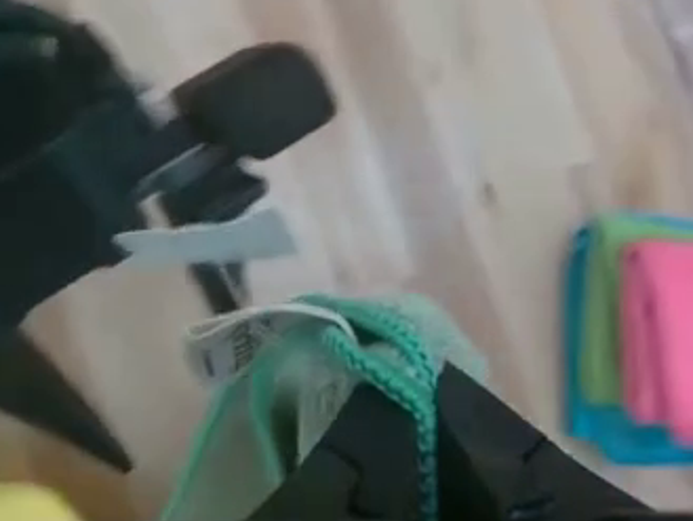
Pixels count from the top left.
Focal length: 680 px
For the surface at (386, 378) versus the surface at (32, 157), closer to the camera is the surface at (386, 378).
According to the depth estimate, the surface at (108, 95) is 150 mm from the camera.
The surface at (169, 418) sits 351 mm from the camera.
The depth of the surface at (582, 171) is 411 mm.
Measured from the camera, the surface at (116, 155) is 156 mm away.
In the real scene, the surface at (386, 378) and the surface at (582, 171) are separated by 353 mm, point to point.
